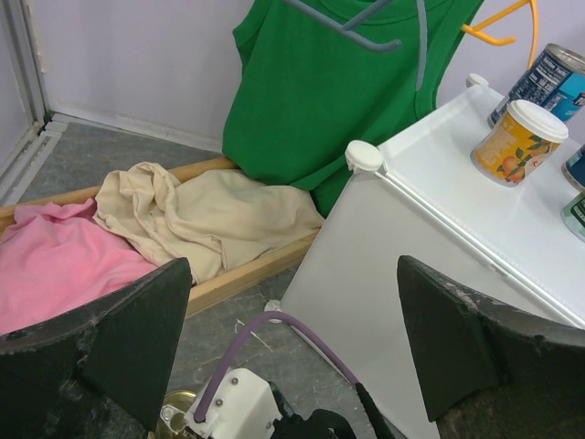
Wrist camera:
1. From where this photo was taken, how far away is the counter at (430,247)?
327 mm.
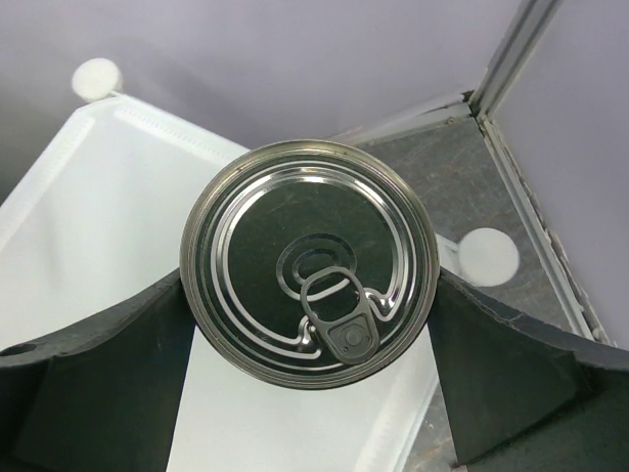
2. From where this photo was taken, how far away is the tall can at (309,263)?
132 mm.
